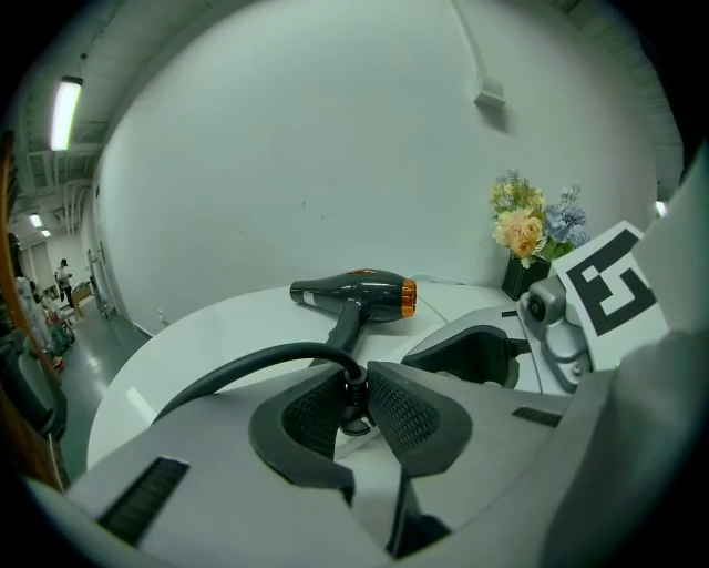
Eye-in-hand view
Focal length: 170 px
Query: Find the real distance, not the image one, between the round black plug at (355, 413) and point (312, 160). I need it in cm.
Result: About 53.8 centimetres.
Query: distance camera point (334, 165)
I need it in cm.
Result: About 39.7 centimetres.
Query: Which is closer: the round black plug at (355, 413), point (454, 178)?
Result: The round black plug at (355, 413).
